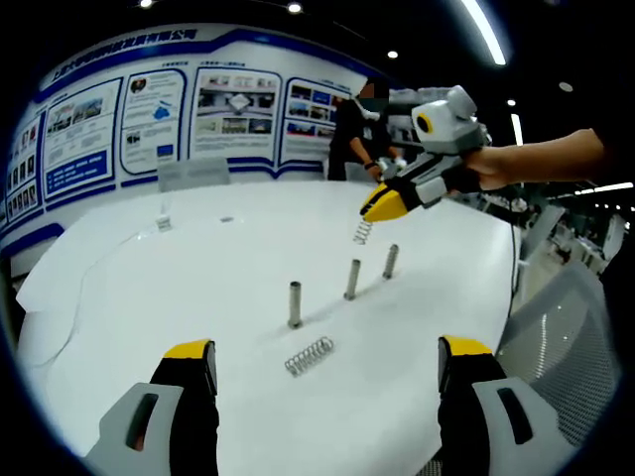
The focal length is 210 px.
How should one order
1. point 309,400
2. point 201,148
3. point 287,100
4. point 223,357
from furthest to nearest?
point 287,100
point 201,148
point 223,357
point 309,400

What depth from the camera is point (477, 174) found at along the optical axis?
0.662ft

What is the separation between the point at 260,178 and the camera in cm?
222.3

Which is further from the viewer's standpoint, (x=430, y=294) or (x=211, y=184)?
(x=211, y=184)

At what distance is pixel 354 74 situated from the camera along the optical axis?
2.237 meters

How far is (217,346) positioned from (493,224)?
133.3 cm

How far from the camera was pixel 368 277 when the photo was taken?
339 millimetres

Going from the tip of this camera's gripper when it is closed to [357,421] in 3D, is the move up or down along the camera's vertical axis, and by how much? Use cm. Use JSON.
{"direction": "down", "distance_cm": 9.1}

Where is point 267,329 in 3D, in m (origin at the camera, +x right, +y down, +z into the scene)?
(-0.063, 0.098, 0.216)

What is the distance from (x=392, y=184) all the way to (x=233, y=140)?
2.141m

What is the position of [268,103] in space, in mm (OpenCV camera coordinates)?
(-600, -1509, 1866)

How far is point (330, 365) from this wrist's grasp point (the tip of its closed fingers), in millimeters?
91

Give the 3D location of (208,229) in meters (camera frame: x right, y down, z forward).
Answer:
(-0.273, -0.031, 0.448)

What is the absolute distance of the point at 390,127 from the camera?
2537 millimetres

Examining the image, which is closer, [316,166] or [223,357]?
[223,357]

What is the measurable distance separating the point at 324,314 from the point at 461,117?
11.16 inches

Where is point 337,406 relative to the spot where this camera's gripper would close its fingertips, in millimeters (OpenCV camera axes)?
(9, 82, 25)

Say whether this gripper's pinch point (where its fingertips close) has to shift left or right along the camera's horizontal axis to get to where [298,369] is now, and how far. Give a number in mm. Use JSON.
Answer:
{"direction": "left", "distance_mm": 27}

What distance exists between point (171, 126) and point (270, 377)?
2245 mm

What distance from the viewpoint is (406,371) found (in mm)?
175

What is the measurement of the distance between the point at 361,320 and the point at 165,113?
2294 millimetres

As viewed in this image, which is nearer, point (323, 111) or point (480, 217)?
point (480, 217)

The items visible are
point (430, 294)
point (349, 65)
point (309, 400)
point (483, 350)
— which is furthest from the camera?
point (349, 65)

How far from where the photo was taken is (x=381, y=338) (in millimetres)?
219

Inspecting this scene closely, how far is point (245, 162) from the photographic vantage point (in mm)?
2038

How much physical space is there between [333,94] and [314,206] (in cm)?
234.8

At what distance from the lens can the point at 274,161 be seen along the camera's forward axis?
222.2 cm
